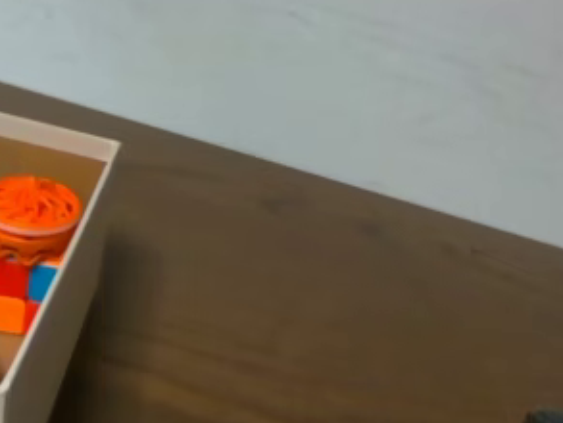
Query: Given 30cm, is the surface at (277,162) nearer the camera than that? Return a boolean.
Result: false
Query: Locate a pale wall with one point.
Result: (381,14)
